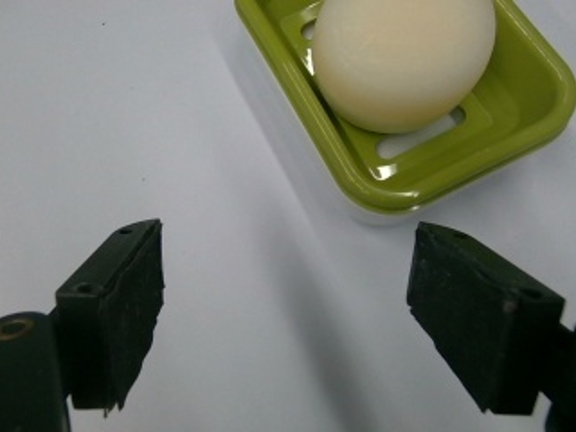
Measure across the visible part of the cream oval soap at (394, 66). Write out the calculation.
True size ≈ 6.1 cm
Opposite edges: (314, 66), (486, 66)
Size in pixels = 486 - 314 = 172 px
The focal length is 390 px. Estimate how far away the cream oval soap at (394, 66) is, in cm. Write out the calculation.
Depth = focal length * true size / size in pixels = 390 * 6.1 / 172 = 13.8 cm
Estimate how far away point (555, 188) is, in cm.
16.3
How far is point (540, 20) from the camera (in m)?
0.18
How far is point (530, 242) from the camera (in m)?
0.16
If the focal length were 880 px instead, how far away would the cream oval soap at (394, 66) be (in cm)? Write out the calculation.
Depth = focal length * true size / size in pixels = 880 * 6.1 / 172 = 31.2 cm
